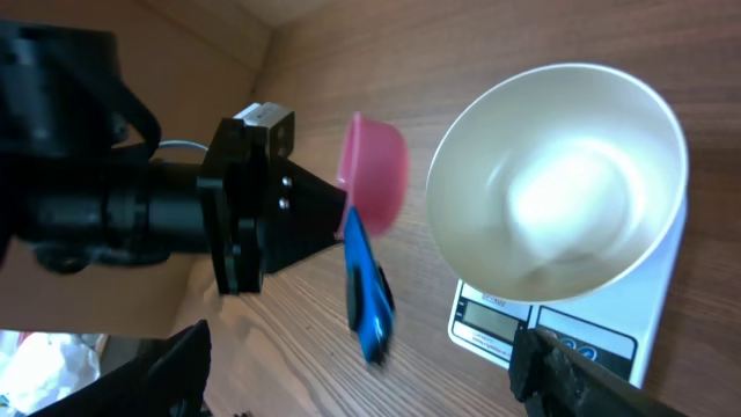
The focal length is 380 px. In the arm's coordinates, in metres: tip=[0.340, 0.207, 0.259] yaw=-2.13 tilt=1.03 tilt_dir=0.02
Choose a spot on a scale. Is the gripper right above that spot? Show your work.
Scale: pixel (603, 323)
Going straight down, the gripper lands at: (603, 350)
Error right in the picture ≈ 0.003 m
Error up in the picture ≈ 0.017 m
Picture right, in the arm's axes = (cos(yaw), sin(yaw)) = (cos(-2.13), sin(-2.13)) = (-0.531, -0.848)
Picture up, in the arm's axes = (-sin(yaw), cos(yaw)) = (0.848, -0.531)
Move = error right × picture right + error up × picture up = 0.003 × (-0.531, -0.848) + 0.017 × (0.848, -0.531) = (0.013, -0.012) m
Target = tip + move = (0.340, 0.207) + (0.013, -0.012) = (0.353, 0.195) m
Distance to move = √(0.013² + (-0.012)²) = 0.018 m
Lined up (within 0.02 m)? 0.018 < 0.02, so yes
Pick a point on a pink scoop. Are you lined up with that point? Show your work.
Pink scoop: pixel (374, 160)
Going straight down, the gripper lands at: (603, 350)
Error right in the picture ≈ -0.061 m
Error up in the picture ≈ 0.103 m
Picture right, in the arm's axes = (cos(yaw), sin(yaw)) = (cos(-2.13), sin(-2.13)) = (-0.531, -0.848)
Picture up, in the arm's axes = (-sin(yaw), cos(yaw)) = (0.848, -0.531)
Move = error right × picture right + error up × picture up = -0.061 × (-0.531, -0.848) + 0.103 × (0.848, -0.531) = (0.120, -0.003) m
Target = tip + move = (0.340, 0.207) + (0.120, -0.003) = (0.460, 0.204) m
Distance to move = √(0.120² + (-0.003)²) = 0.120 m
Lined up (within 0.02 m)? 0.120 ≥ 0.02, so no
